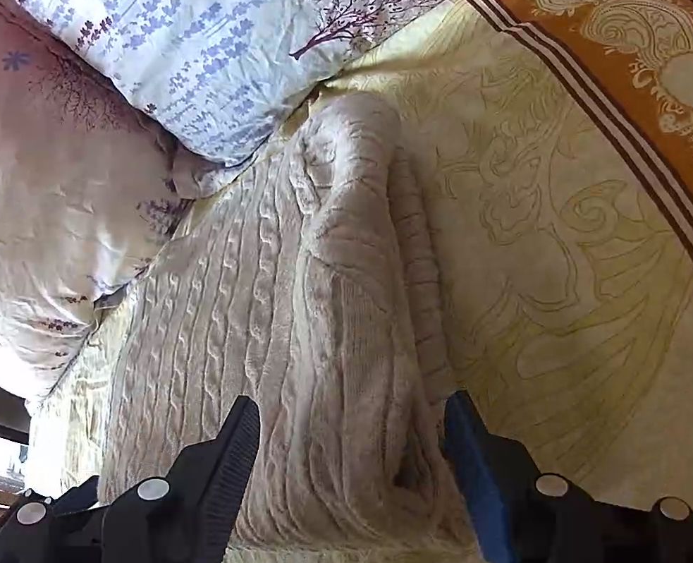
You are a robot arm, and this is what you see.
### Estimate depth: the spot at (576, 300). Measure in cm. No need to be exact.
15 cm

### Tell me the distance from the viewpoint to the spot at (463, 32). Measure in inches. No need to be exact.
9 in

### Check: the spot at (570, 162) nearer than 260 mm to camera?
Yep

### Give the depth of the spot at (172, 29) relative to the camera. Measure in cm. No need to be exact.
24 cm

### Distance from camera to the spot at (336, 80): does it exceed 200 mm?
Yep

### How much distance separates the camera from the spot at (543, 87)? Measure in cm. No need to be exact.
19 cm

